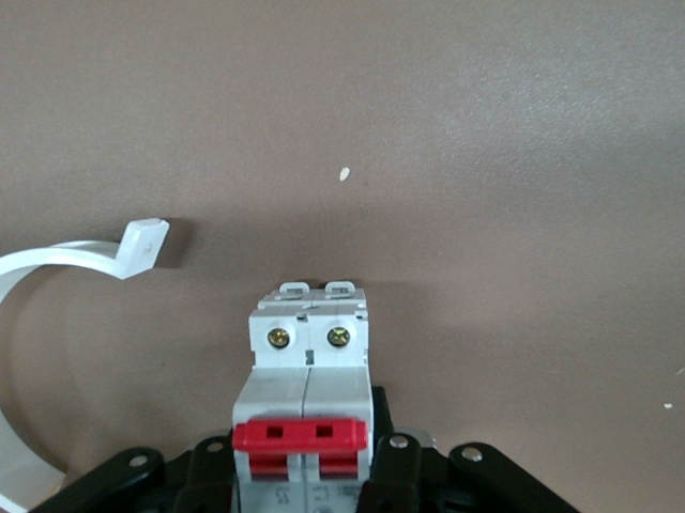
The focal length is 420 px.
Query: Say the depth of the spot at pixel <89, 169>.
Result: 161 mm.
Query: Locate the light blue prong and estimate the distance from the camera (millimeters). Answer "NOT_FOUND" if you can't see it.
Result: NOT_FOUND
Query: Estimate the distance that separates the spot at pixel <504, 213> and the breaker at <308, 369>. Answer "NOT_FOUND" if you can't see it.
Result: 91 mm.
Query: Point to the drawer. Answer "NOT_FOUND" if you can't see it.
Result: NOT_FOUND
